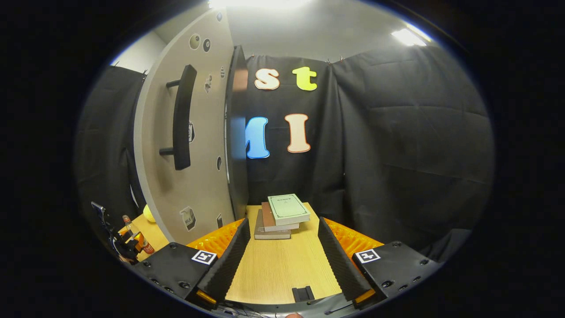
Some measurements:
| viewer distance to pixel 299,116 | 36.8 inches. |
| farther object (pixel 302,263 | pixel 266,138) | Pixel 266,138. |
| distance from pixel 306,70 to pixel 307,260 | 54.4 inches. |
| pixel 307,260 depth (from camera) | 16.5 inches. |
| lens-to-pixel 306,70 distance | 35.9 inches. |
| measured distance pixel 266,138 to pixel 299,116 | 11.4 inches. |
